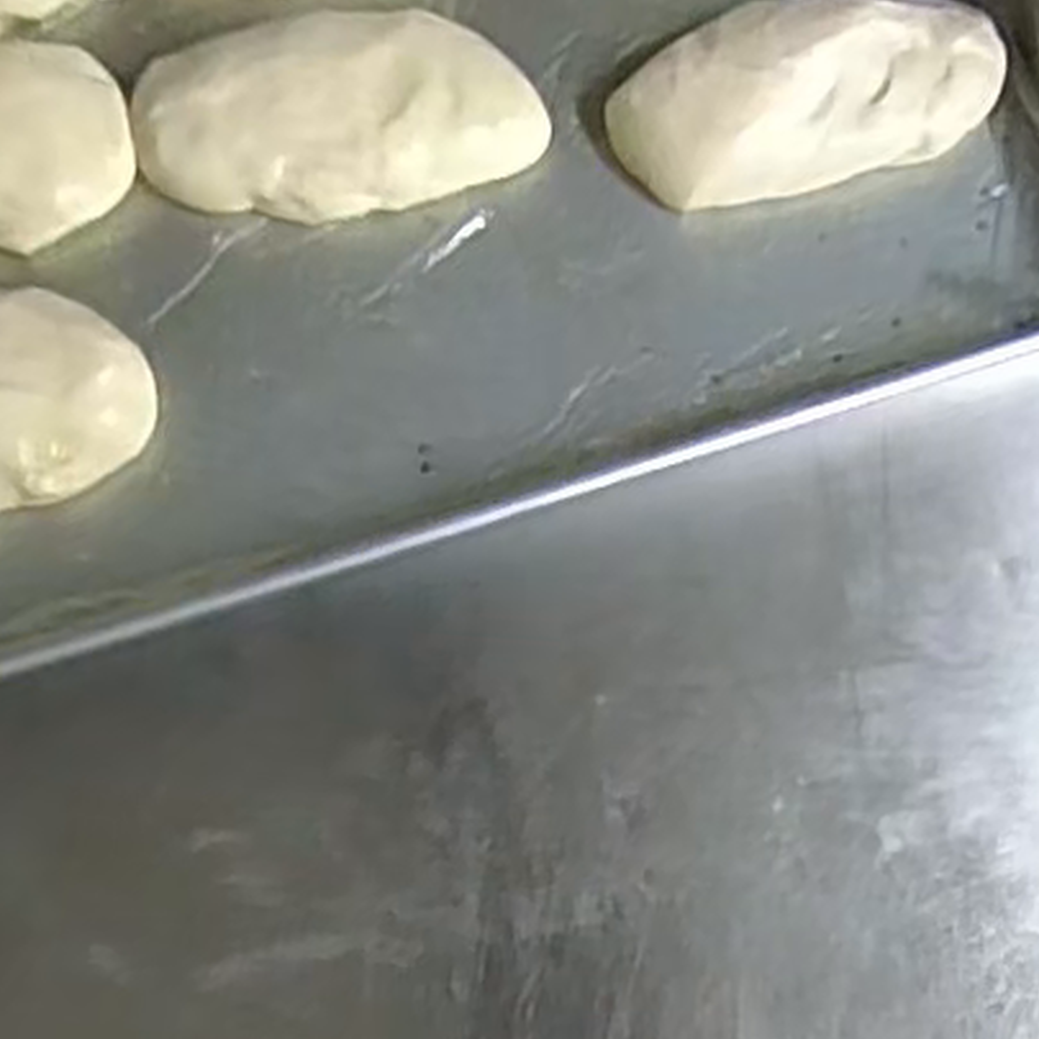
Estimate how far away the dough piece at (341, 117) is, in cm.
48.5
